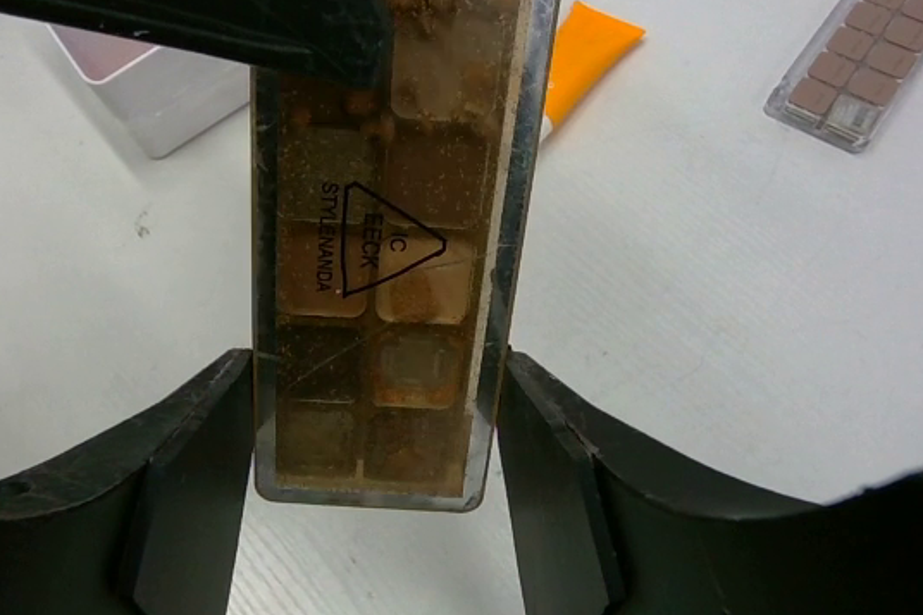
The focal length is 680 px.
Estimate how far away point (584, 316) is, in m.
0.321
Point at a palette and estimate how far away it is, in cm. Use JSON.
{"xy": [837, 93], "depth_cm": 34.2}
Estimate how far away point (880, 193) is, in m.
0.326
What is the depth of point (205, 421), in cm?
10.4
